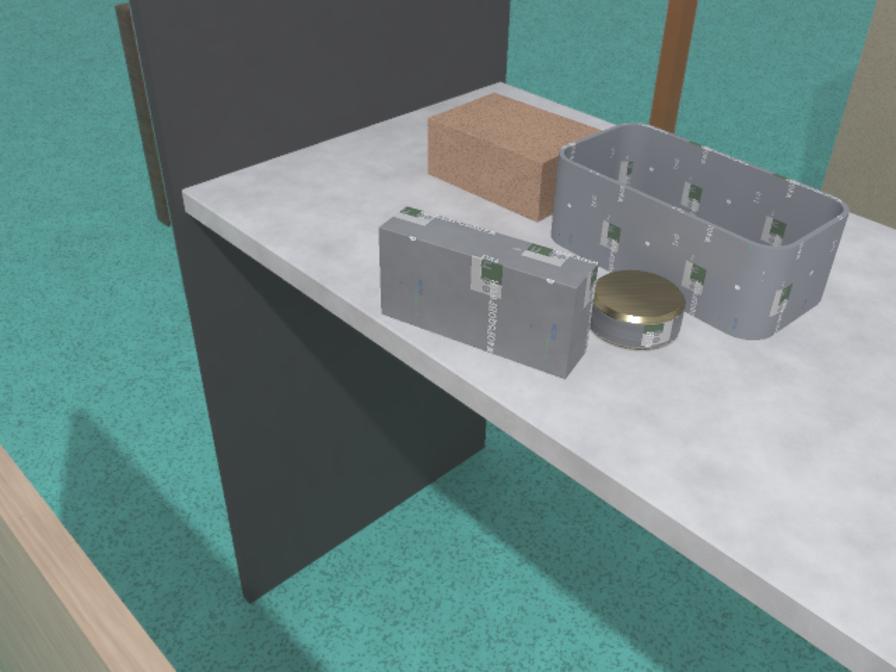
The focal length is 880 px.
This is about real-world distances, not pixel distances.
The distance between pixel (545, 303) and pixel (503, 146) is 29.9 centimeters.
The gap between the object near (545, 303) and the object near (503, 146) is 18.9 centimeters.
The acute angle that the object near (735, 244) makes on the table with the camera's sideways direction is 49 deg.
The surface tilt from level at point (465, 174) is 90 deg.
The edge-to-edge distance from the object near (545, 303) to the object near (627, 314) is 2.2 centimeters.
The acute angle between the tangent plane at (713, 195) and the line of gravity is 0 deg.
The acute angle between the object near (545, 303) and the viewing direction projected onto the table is 61 deg.
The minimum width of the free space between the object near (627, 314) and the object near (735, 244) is 1.1 centimeters.
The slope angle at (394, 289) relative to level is 90 deg.
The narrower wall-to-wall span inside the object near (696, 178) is 12.7 centimeters.
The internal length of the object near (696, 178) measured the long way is 25.3 centimeters.
